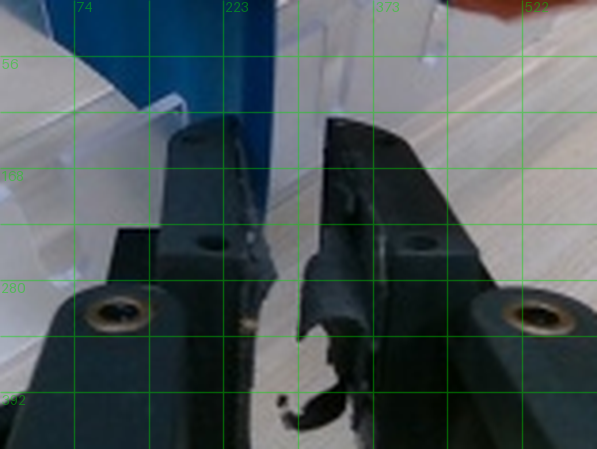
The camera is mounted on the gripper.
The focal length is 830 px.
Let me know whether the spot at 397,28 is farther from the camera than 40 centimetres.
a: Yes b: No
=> b
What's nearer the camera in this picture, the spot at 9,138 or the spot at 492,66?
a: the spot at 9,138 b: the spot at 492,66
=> a
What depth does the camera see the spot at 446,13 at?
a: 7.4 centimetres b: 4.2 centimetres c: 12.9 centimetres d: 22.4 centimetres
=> d
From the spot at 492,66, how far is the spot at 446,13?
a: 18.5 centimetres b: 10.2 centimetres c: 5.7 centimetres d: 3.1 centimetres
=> c
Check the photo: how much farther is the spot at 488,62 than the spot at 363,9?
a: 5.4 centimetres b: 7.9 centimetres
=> b
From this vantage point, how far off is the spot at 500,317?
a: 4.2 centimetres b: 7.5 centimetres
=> b
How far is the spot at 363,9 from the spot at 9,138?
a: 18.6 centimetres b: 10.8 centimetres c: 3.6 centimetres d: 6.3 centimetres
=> b
